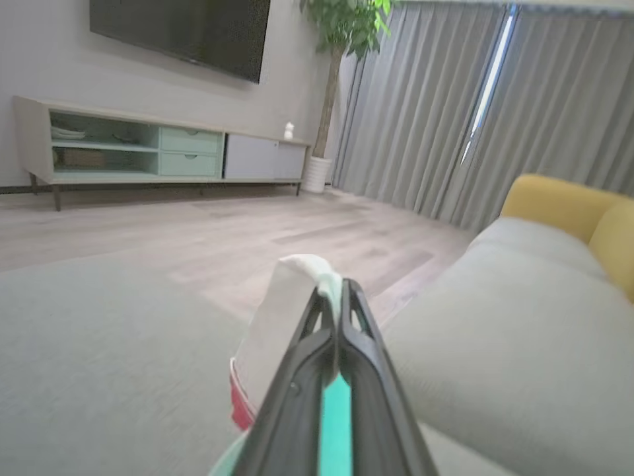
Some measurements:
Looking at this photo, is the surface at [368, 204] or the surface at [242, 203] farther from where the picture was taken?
The surface at [368, 204].
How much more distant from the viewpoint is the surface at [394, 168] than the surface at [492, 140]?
56 centimeters.
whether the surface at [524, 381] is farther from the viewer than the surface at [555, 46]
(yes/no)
No.
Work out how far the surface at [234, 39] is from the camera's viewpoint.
238 centimeters.
